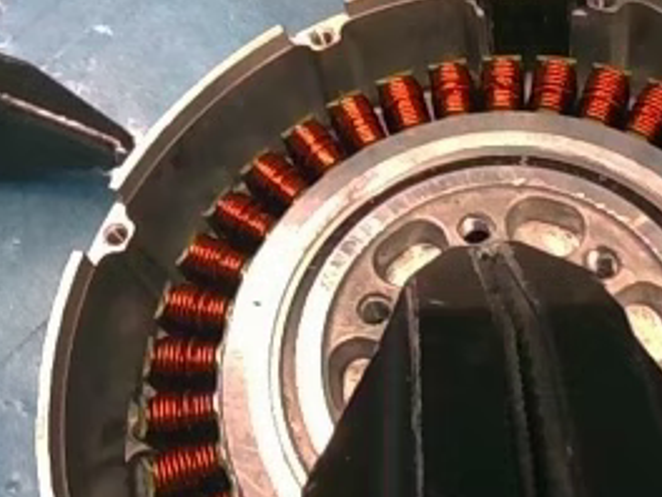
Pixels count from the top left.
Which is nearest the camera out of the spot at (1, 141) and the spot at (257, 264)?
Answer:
the spot at (257, 264)
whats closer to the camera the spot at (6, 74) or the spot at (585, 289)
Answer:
the spot at (585, 289)
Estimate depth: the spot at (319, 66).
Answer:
~124 millimetres
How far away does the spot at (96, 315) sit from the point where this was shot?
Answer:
~118 millimetres
